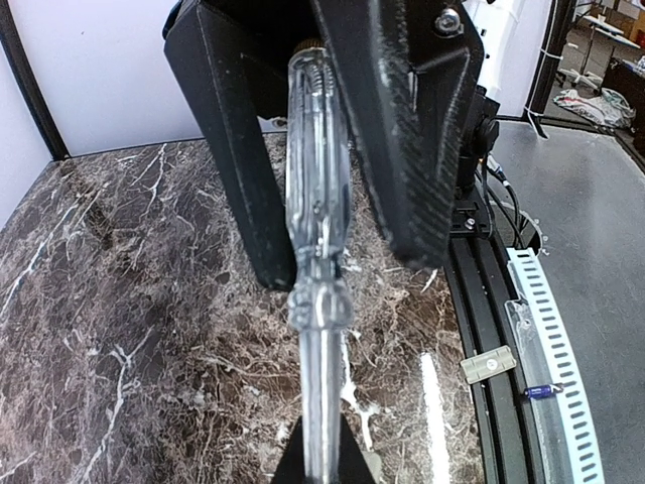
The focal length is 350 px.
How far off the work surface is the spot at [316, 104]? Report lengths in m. 0.262 m
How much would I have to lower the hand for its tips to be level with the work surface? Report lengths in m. 0.192 m
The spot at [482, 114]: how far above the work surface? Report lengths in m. 0.133 m
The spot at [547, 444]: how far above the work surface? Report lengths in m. 0.000 m
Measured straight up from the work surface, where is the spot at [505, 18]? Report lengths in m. 0.236 m
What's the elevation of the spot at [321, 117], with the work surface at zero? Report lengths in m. 0.260 m
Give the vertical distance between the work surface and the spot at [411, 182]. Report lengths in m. 0.263 m
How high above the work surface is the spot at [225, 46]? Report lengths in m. 0.273 m
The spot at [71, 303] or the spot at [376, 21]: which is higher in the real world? The spot at [376, 21]
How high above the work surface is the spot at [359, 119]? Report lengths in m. 0.270 m
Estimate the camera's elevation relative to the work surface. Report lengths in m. 0.297 m
